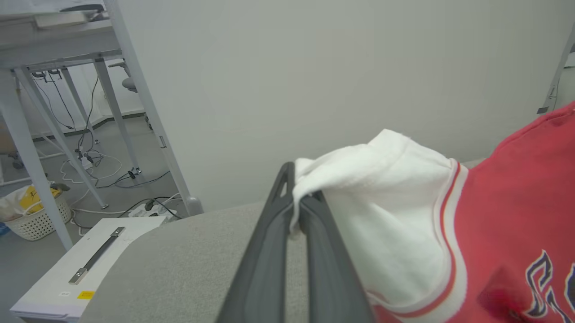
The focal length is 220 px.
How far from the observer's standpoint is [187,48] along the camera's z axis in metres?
0.488

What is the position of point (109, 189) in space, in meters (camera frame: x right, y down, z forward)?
(-1.075, 0.225, 1.285)

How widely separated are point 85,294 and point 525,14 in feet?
4.357

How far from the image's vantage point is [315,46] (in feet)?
1.678

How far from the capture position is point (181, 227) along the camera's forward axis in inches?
16.33

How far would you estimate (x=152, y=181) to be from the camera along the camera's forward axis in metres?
1.321

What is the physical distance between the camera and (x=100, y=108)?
7.628 ft

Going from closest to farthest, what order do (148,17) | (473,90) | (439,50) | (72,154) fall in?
(148,17), (439,50), (473,90), (72,154)

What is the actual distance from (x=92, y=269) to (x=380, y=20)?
0.985 m

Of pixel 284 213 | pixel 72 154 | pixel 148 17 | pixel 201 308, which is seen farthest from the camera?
pixel 72 154

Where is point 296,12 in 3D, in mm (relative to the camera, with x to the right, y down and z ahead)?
(19, -309, 474)

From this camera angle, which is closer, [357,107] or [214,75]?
[214,75]

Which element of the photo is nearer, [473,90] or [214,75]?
[214,75]

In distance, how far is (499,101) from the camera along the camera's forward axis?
63.1cm

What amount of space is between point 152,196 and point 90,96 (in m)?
1.824

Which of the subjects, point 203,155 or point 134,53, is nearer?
point 134,53

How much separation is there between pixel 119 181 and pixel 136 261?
1.296 meters

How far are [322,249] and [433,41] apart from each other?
2.163ft

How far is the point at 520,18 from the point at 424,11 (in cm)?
28.4

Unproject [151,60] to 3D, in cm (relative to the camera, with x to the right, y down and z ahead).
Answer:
(-31.3, -21.3, 49.4)

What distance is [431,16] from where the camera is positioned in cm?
50.4

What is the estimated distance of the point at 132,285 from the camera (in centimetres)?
31.4

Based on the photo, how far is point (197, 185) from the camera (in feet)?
2.206
